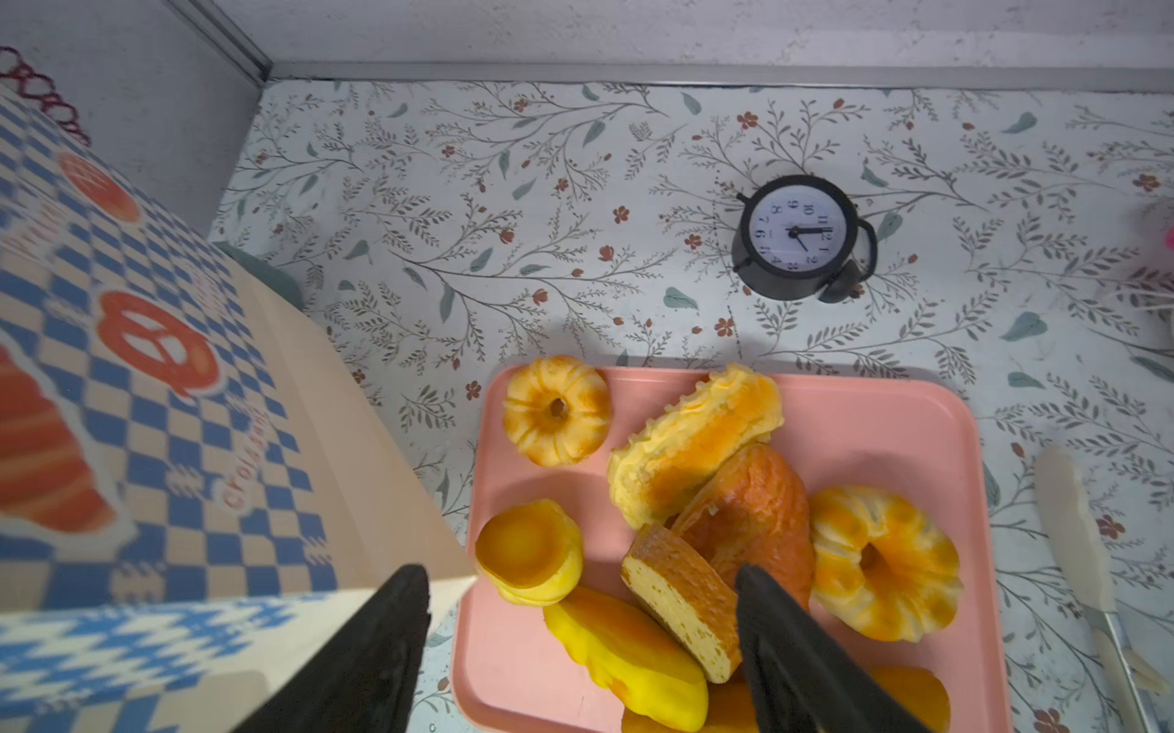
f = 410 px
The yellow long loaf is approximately 54mm in width.
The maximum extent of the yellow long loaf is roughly 143mm.
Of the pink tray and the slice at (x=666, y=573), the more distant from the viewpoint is the pink tray.
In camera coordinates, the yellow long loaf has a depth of 293mm.
